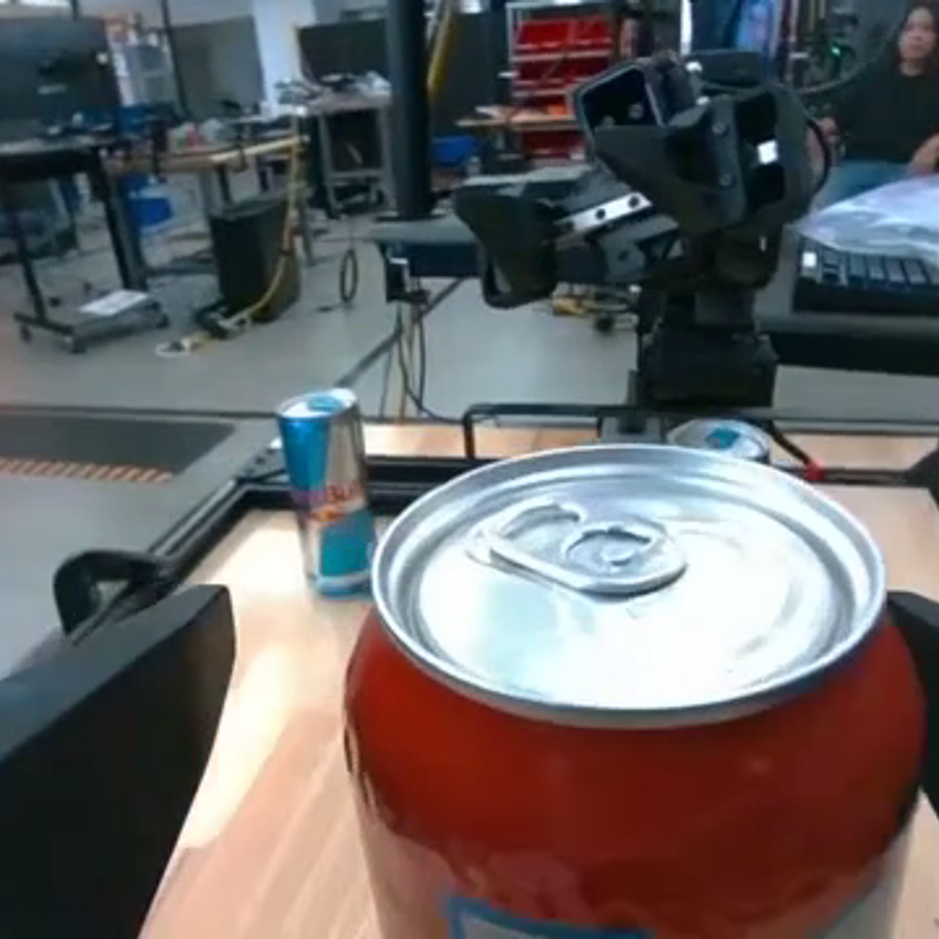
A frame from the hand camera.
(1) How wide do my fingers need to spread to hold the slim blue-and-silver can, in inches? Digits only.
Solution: 1.8
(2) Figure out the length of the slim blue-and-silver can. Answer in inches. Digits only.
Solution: 5.4
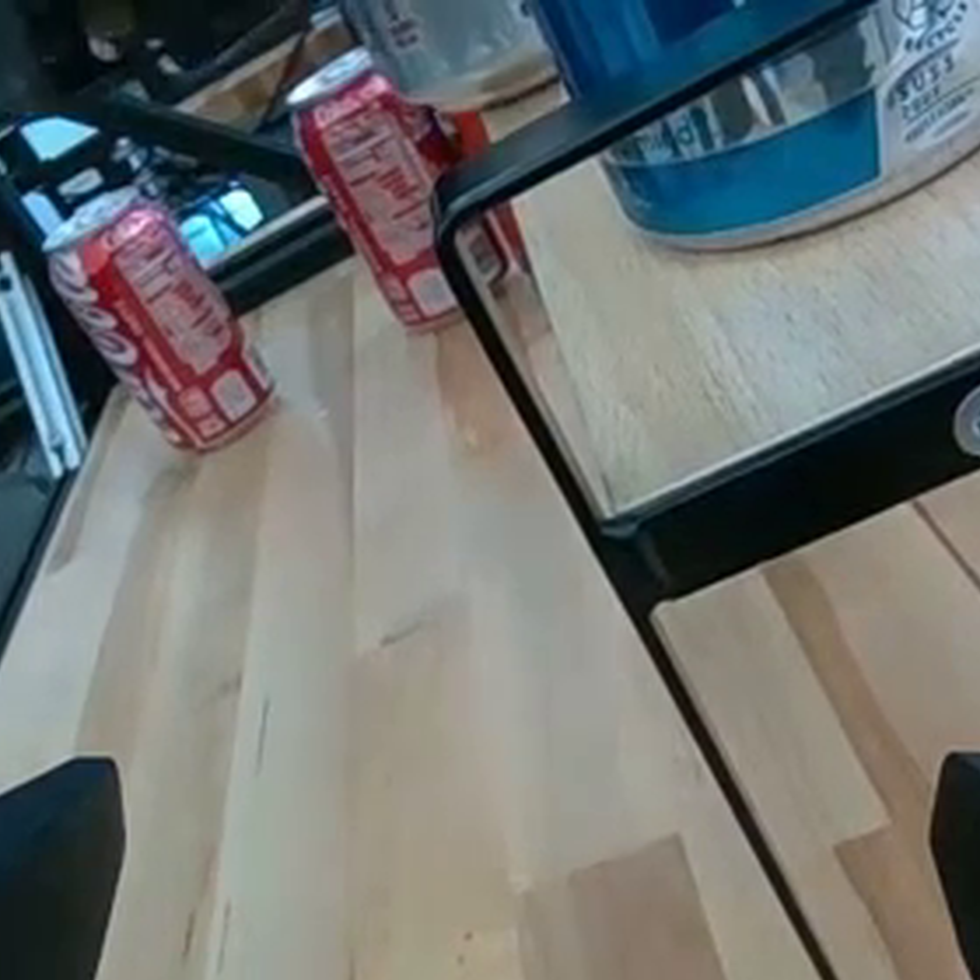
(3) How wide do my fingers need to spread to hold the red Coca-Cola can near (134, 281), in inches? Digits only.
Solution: 2.7
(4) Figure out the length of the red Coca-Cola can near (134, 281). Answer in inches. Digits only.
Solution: 5.2
